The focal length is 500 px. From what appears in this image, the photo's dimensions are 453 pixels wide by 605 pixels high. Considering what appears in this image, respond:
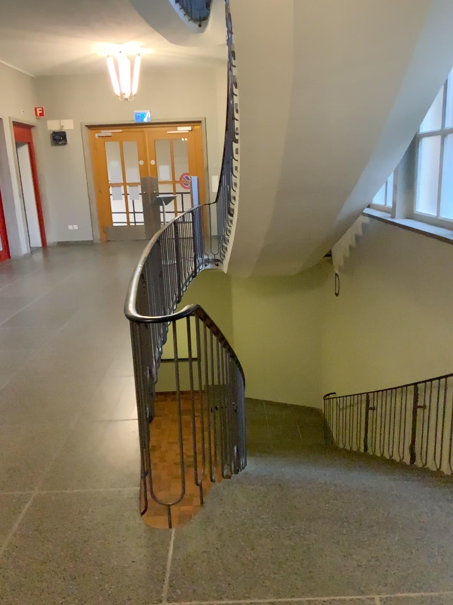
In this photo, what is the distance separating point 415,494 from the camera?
7.59 feet

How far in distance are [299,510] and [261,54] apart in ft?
9.08

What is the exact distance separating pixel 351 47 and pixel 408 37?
0.34 m

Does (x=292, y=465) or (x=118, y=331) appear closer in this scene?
(x=292, y=465)

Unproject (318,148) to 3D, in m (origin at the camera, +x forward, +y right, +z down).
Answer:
(4.28, 0.80, -1.26)

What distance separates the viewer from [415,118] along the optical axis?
403 centimetres

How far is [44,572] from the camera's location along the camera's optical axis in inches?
73.3

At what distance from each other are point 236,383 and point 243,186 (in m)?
2.22

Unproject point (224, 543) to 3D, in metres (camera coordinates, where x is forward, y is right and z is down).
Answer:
(1.96, -0.01, 0.97)

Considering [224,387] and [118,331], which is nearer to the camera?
[224,387]

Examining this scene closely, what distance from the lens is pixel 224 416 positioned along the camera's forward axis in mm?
3145

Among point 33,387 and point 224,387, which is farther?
point 33,387

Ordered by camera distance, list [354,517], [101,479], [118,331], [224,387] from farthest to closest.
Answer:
1. [118,331]
2. [224,387]
3. [101,479]
4. [354,517]

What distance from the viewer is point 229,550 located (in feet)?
6.33

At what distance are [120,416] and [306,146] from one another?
269 centimetres

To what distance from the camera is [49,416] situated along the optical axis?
3082mm

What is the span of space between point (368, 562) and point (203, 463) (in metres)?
0.76

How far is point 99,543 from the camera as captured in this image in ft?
6.53

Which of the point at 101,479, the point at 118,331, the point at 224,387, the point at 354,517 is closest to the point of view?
the point at 354,517

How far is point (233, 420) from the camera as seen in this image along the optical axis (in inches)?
126

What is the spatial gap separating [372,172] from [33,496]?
4.05 metres

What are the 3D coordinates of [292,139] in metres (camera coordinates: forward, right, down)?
(4.13, 0.55, -1.29)

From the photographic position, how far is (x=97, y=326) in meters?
4.76
